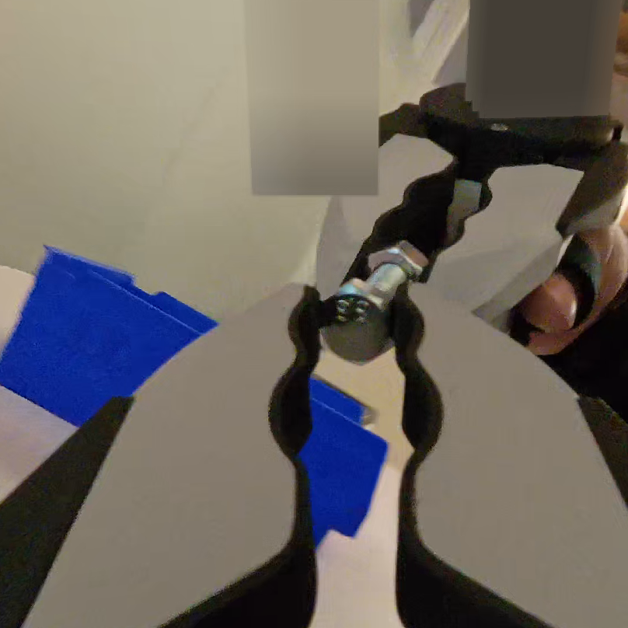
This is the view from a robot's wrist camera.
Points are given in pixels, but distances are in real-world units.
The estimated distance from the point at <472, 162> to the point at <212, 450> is seventeen centimetres.
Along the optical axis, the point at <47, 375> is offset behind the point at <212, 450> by thirty-six centimetres.
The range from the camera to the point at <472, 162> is twenty-two centimetres.
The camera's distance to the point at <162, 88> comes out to one hundred eight centimetres.
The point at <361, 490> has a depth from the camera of forty-three centimetres.
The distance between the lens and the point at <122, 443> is nine centimetres.
